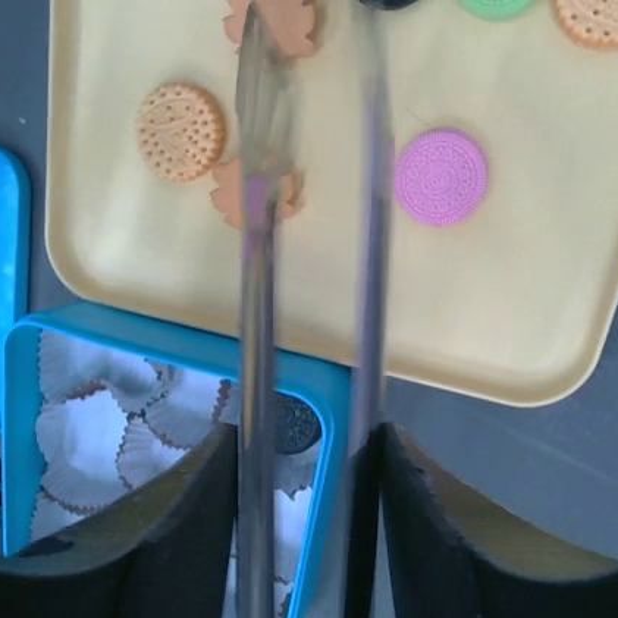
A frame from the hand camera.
<question>If the hand sits mid-frame, which side of it, left or right, has less room to spare because of the round dotted orange cookie at column 593, row 22?
[a] left
[b] right</question>
<answer>b</answer>
<question>To tow the round dotted orange cookie at column 593, row 22 further from the centre of the photo, which side of it should the rope be tied to, right or left?
[a] left
[b] right</question>
<answer>b</answer>
<question>If this photo were rotated 90 degrees counterclockwise, would the pink cookie at column 439, row 168 be above or below the small orange cookie at column 179, row 125?
[a] below
[b] above</question>
<answer>b</answer>
<question>Hit the pink cookie at column 439, row 168 from its right side, as seen in the image: would it move toward the picture's middle?
[a] yes
[b] no</question>
<answer>a</answer>
